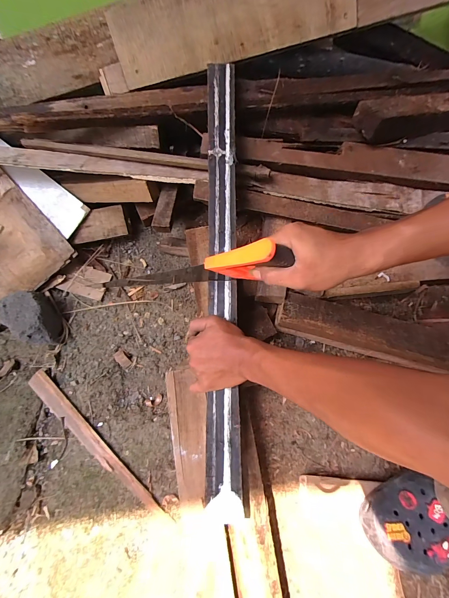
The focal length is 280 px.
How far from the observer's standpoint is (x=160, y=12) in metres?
0.472

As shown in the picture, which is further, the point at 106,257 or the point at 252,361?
the point at 106,257

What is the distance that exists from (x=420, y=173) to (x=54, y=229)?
750mm

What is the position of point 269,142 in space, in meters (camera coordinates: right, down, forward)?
(0.087, -0.305, 0.549)

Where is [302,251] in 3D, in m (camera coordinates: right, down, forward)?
(0.083, -0.050, 0.298)

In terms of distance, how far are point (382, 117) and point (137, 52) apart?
0.448 metres

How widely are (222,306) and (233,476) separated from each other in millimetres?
244

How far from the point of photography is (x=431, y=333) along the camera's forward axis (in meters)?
0.491

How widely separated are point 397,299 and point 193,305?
431mm

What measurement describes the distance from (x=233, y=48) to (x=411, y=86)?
0.350 m

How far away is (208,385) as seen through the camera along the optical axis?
400 millimetres

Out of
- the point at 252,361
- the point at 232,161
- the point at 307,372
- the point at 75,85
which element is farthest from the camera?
the point at 75,85

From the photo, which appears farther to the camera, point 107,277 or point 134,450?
point 107,277

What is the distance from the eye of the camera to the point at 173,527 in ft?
1.529

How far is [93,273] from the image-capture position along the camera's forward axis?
607mm

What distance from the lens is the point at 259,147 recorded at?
54.6 centimetres

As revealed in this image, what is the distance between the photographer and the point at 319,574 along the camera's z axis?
1.470ft

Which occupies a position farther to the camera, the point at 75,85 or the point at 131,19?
the point at 75,85

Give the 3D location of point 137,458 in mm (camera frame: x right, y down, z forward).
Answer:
(-154, 283, 498)

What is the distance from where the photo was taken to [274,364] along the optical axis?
31.4 centimetres

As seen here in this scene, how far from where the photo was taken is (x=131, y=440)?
50.9cm

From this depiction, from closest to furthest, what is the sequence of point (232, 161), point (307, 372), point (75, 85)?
point (307, 372), point (232, 161), point (75, 85)

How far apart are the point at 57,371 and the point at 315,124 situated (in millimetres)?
723
